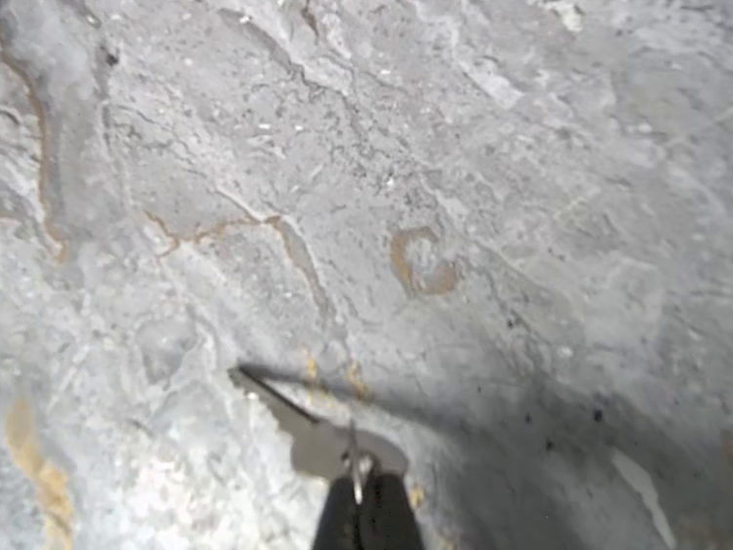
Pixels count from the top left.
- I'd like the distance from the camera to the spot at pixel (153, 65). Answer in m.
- Around 0.151 meters
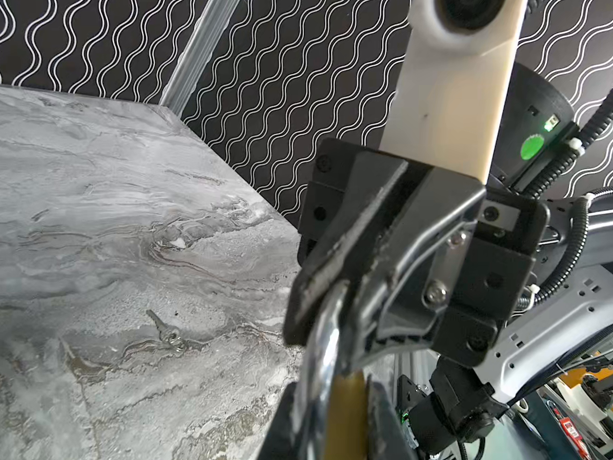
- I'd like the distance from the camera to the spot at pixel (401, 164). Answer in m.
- Around 0.108 meters
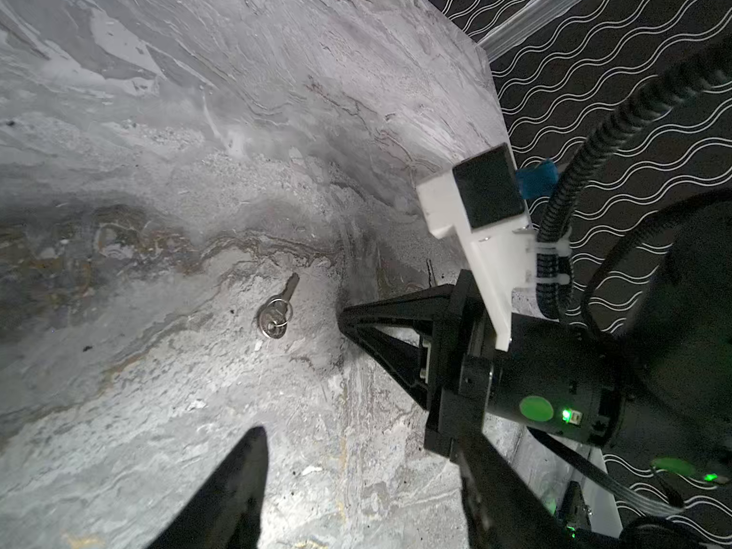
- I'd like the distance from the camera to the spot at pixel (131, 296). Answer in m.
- Around 0.150 meters
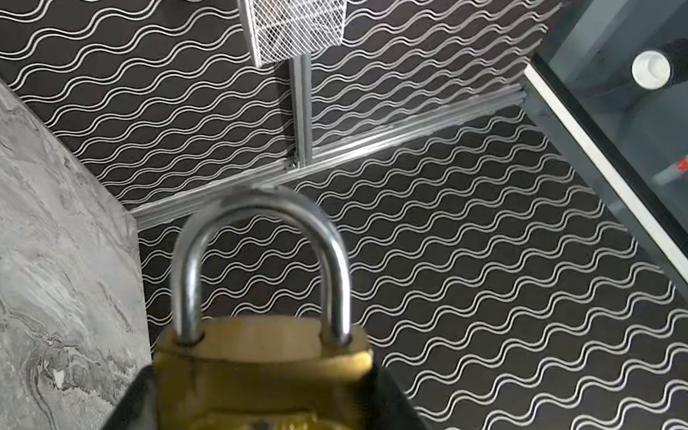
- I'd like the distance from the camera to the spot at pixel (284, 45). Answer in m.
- Around 0.421 meters
